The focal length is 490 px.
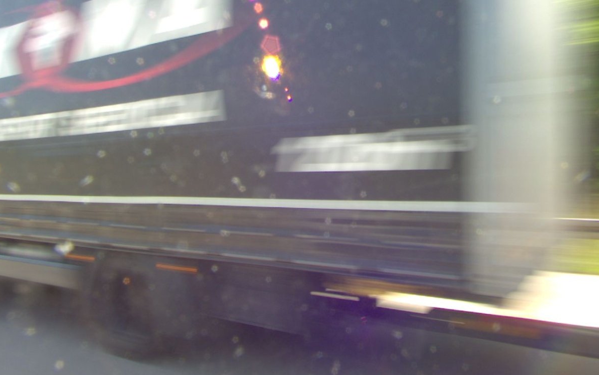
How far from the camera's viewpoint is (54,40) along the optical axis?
179 inches

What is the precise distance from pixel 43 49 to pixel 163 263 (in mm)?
2324

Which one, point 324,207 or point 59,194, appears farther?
point 59,194

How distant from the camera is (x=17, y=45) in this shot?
4.93 m

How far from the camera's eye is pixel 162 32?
3.77 metres

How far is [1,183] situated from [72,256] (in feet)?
3.97

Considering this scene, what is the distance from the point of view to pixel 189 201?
360cm

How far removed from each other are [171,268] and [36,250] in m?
1.92

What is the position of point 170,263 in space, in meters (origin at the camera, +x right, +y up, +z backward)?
(-1.06, -0.60, -4.11)

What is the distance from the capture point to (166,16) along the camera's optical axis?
12.3ft

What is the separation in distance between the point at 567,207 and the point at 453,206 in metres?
0.52

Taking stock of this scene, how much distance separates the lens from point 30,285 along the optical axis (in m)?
5.29

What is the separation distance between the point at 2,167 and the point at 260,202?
10.7ft

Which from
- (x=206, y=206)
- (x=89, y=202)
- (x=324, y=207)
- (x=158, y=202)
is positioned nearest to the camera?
(x=324, y=207)

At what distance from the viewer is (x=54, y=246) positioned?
514 centimetres

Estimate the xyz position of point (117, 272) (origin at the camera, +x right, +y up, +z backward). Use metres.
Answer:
(-1.59, -0.71, -4.39)

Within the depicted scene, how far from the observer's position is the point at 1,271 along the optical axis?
16.8 ft

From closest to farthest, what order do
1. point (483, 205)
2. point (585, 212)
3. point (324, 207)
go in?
point (585, 212)
point (483, 205)
point (324, 207)

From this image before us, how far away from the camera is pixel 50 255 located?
16.6 feet

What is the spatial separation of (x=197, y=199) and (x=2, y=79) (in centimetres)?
296

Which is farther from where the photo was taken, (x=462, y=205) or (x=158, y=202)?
(x=158, y=202)

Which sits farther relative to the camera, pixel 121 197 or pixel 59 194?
pixel 59 194

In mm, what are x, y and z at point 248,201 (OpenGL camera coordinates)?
(-339, -87, -3302)
